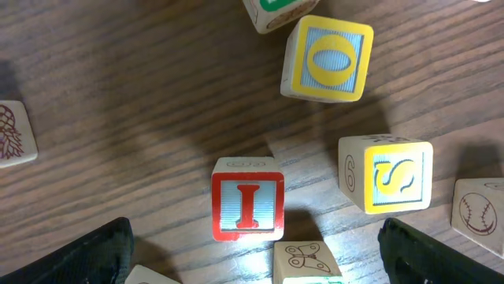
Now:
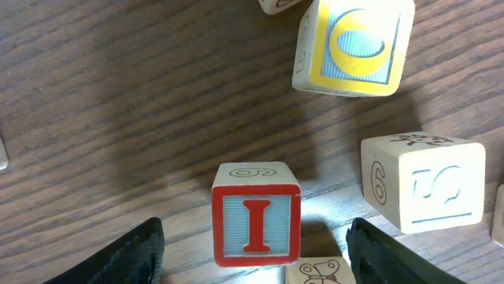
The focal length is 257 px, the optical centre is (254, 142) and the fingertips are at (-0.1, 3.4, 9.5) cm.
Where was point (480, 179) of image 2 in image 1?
[429, 172]
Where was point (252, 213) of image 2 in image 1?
[244, 195]
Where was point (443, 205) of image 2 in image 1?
[399, 192]
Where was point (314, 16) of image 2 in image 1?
[295, 37]
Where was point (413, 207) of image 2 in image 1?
[374, 191]
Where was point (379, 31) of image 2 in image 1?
[346, 50]
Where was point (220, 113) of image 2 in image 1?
[220, 114]
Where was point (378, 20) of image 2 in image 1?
[345, 42]
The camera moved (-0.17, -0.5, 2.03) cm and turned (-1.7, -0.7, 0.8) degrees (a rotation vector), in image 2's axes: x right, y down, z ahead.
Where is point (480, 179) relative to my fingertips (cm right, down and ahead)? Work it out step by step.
In image 1: (429, 172)
Lens distortion: small
With the camera's turn undone = (429, 172) rotated by (1.7, 0.7, -0.8) degrees = (433, 162)
Parallax in x = 433 - 480 = -47 px
Pixels from centre = 433 - 254 = 179 px
Depth = (focal length * move right - pixels from centre * move ahead) / parallax = (257 * (-0.17) - 179 * 2.03) / (-47) = (-43.69 - 363.37) / (-47) = -407.06 / (-47) = 8.7 cm
Right of the camera ~ 7.8 cm
Down from the camera ~ 1.3 cm
Offset = (right, down, depth) - fingertips = (7.8, 1.3, 8.7) - (-0.1, 3.4, 9.5) = (7.9, -2.1, -0.8) cm
Is that point where the fingertips would close? no
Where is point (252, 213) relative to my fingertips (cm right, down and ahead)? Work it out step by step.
In image 1: (244, 195)
Lens distortion: small
With the camera's turn undone = (244, 195) rotated by (1.7, 0.7, -0.8) degrees = (248, 187)
Parallax in y = 187 - 213 = -26 px
Pixels from centre = 187 - 142 = 45 px
Depth = (focal length * move down - pixels from centre * move ahead) / parallax = (257 * (-0.5) - 45 * 2.03) / (-26) = (-128.5 - 91.35) / (-26) = -219.85 / (-26) = 8.5 cm
Right of the camera = (x - centre x) * depth / focal length = (252 - 254) * 8.5 / 257 = -0.1 cm
Down from the camera = (y - centre y) * depth / focal length = (213 - 142) * 8.5 / 257 = 2.3 cm
Offset = (right, down, depth) - fingertips = (-0.1, 2.3, 8.5) - (-0.1, 3.4, 9.5) = (0.0, -1.1, -1.0) cm
Is that point where the fingertips would close? maybe
